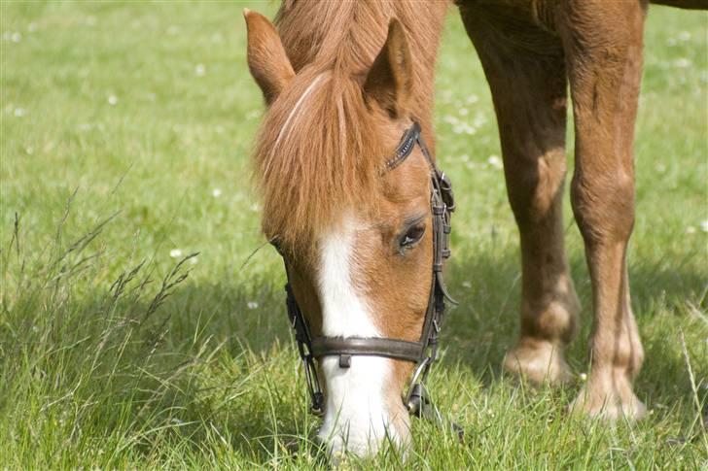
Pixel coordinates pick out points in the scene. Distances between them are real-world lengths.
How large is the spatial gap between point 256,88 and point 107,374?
12897mm

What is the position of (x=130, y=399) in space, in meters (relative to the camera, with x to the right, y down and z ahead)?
(-0.66, 0.49, 5.79)

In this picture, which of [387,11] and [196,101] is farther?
[196,101]

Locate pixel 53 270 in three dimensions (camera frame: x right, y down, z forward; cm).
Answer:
(-104, 12, 677)

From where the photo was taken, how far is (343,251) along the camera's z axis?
196 inches

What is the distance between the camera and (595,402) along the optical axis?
23.2 feet

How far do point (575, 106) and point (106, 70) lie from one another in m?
12.5

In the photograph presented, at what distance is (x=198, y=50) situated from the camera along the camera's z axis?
21859mm

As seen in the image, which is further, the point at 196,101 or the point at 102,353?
the point at 196,101

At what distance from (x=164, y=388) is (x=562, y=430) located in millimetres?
1541

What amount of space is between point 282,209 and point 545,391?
6.33 feet

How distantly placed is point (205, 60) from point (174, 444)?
50.7ft

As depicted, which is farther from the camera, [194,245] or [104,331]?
[194,245]

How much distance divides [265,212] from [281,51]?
1.91ft

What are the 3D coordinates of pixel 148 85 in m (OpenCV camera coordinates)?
(-1.93, -1.41, 18.34)

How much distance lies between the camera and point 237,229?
10.9 meters

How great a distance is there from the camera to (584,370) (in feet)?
26.2

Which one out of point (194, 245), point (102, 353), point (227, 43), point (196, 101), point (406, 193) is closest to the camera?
point (406, 193)

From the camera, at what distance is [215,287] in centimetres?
898

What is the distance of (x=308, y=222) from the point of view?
194 inches

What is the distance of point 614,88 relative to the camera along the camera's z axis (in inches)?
274

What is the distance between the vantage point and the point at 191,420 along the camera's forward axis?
20.8 feet

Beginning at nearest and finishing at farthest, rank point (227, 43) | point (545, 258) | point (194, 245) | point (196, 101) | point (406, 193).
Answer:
1. point (406, 193)
2. point (545, 258)
3. point (194, 245)
4. point (196, 101)
5. point (227, 43)
